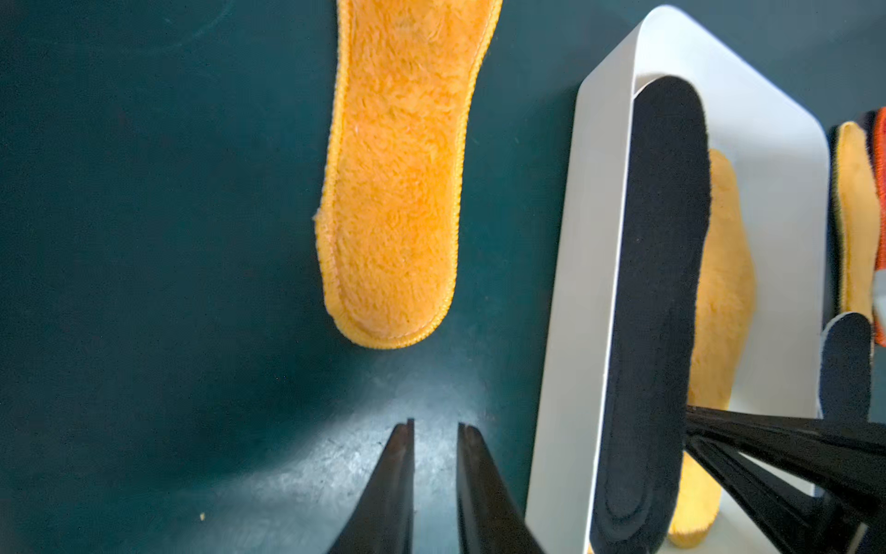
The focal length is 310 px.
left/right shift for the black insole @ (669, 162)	right 4.7 inches
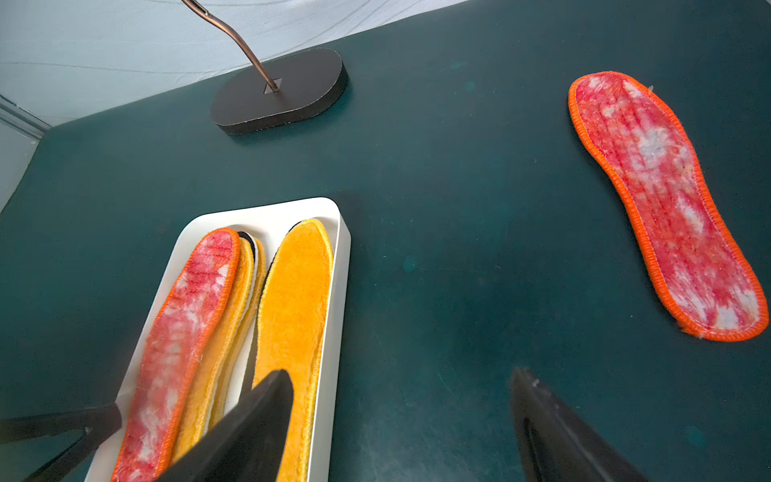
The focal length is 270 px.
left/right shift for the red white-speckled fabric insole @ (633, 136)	right 8.6 inches
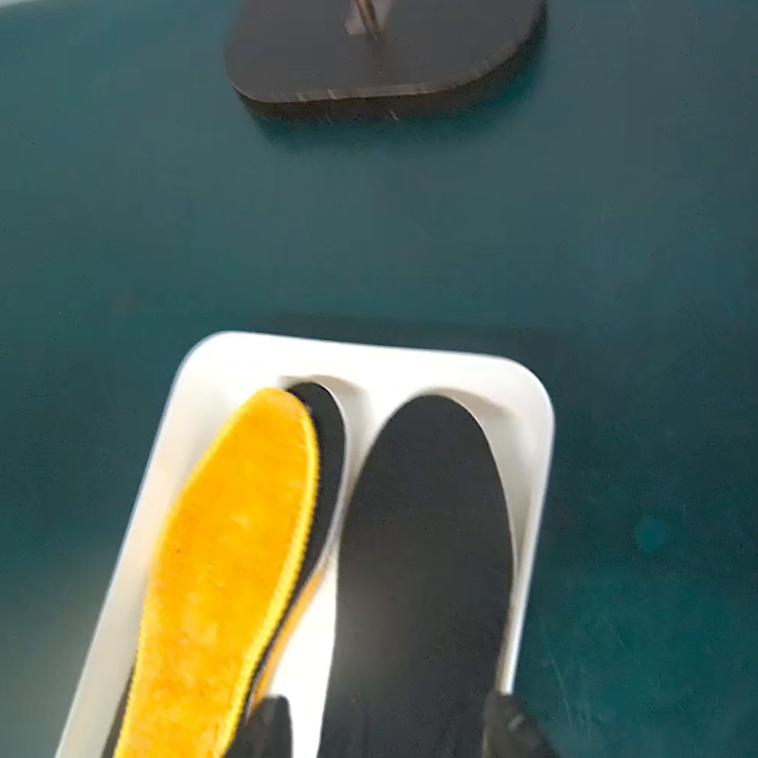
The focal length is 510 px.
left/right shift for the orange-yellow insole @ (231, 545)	left 2.8 inches
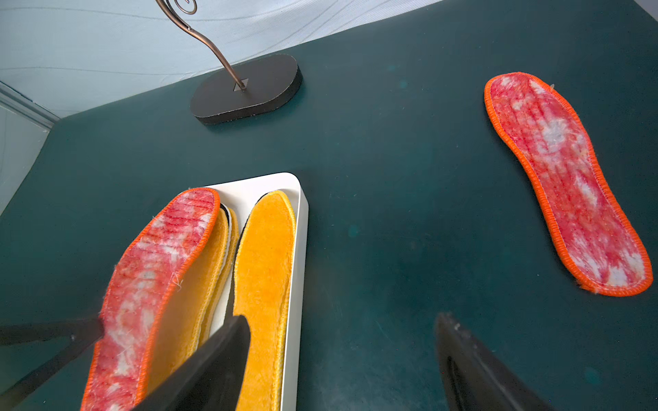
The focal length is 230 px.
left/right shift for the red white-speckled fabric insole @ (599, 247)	right 8.7 inches
